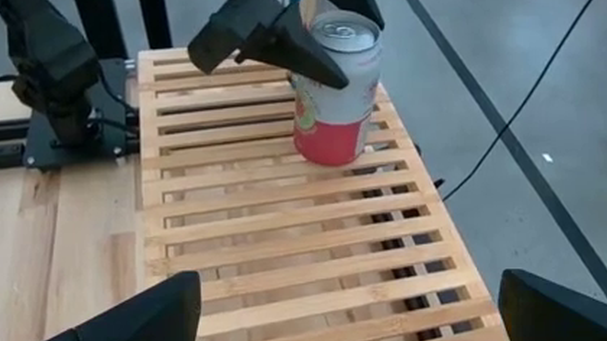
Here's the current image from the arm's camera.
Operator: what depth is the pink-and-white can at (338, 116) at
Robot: 38.1 centimeters
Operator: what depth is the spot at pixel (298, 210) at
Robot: 39.3 centimeters
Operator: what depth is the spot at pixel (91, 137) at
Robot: 62.6 centimeters
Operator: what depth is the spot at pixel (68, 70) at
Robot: 53.5 centimeters
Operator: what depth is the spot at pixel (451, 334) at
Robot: 33.5 centimeters
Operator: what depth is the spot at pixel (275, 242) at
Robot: 37.0 centimeters
